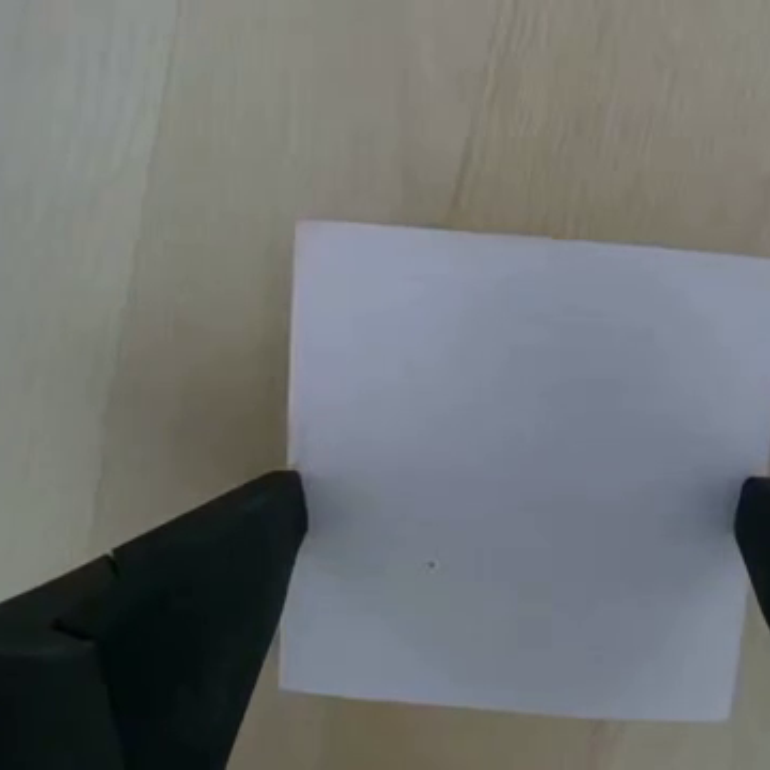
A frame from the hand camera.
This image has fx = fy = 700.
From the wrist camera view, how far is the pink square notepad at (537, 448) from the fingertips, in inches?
0.5
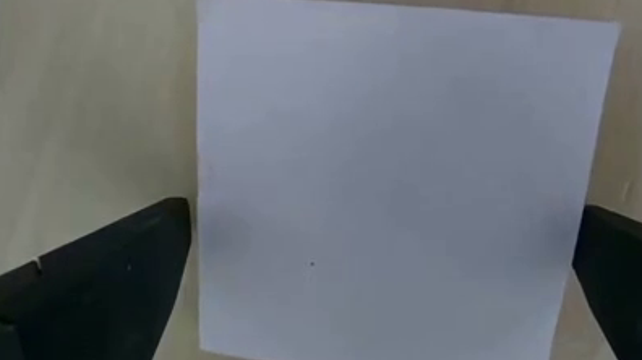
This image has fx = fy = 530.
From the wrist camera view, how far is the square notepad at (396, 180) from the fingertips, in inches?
0.5
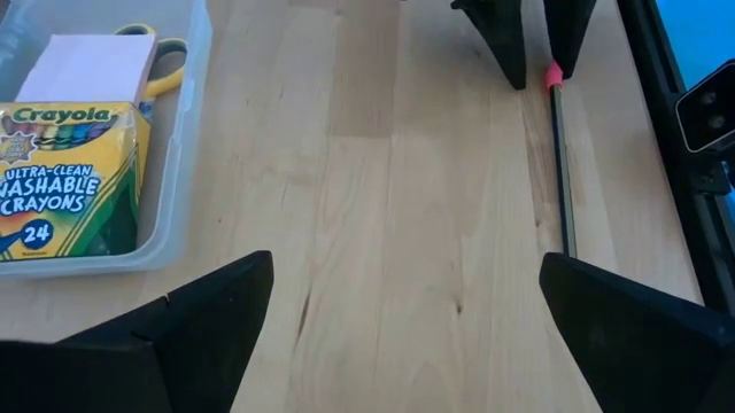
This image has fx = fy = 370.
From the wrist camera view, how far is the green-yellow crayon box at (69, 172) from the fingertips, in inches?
8.2
